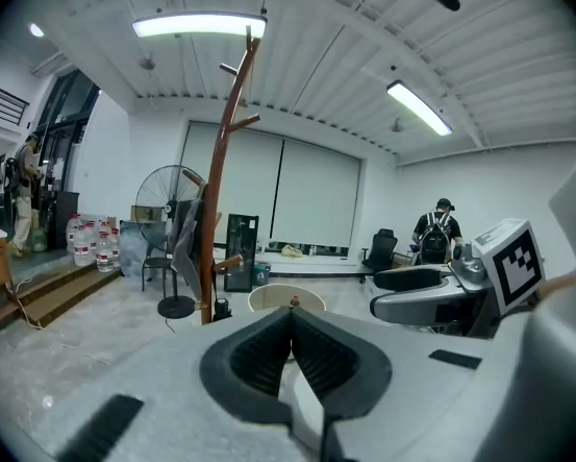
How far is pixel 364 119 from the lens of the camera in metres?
2.132

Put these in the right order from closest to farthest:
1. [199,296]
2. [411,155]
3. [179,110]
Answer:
[199,296], [179,110], [411,155]

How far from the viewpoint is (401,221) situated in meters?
3.138

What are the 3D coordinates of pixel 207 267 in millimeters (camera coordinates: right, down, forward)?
(-214, 97, 387)

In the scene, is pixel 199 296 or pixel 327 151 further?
pixel 327 151

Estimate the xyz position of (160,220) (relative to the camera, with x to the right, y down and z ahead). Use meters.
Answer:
(-1.954, -0.160, 2.035)

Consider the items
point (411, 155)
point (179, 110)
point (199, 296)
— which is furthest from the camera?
point (411, 155)

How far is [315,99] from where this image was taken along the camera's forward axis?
1.920m

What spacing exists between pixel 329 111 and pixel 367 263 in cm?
287.0

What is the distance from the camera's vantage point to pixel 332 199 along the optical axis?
3056 millimetres

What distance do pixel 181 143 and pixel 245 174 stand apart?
123.5 centimetres

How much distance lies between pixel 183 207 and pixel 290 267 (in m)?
2.516

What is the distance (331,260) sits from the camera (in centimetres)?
307.1

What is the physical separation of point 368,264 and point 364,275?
415 mm

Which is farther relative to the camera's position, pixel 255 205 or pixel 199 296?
pixel 255 205

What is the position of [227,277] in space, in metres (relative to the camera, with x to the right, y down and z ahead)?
(-0.800, 0.622, 1.962)

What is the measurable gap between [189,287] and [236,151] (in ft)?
7.484

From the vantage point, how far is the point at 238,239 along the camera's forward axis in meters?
1.935

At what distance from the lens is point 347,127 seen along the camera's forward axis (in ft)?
8.218

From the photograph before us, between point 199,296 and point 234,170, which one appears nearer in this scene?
point 199,296

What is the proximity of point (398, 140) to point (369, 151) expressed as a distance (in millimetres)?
636

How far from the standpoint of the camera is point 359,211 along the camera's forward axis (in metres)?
3.081

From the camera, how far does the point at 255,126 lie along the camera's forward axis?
2.372m
